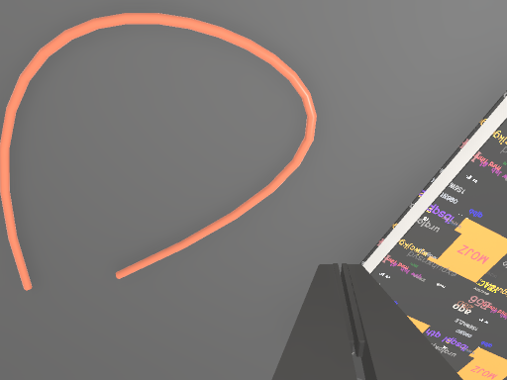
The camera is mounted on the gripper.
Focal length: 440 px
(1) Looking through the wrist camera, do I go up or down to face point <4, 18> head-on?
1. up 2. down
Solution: 1
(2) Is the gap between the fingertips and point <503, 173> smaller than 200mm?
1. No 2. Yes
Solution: 2
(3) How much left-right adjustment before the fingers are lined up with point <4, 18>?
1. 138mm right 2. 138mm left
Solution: 2
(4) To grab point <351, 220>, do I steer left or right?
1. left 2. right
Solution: 2
